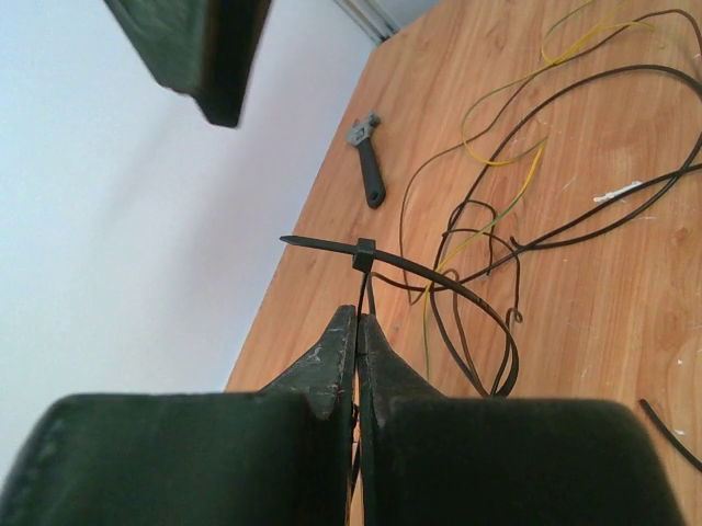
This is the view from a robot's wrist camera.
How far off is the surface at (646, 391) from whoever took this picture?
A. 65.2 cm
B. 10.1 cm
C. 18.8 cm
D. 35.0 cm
C.
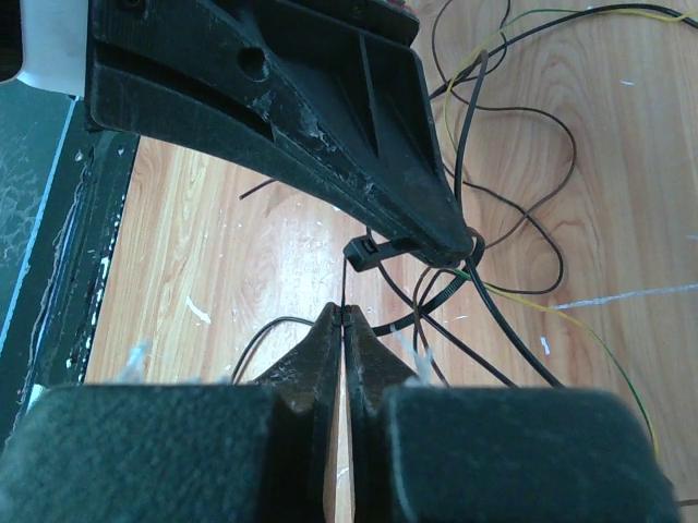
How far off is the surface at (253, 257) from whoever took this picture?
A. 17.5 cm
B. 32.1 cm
B.
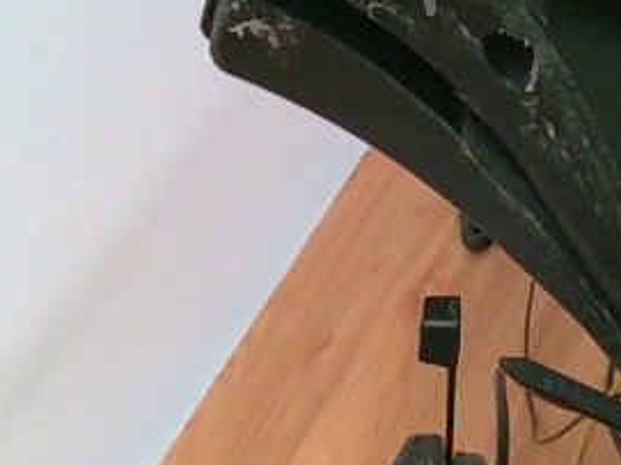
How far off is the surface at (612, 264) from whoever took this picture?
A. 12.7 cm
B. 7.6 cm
A.
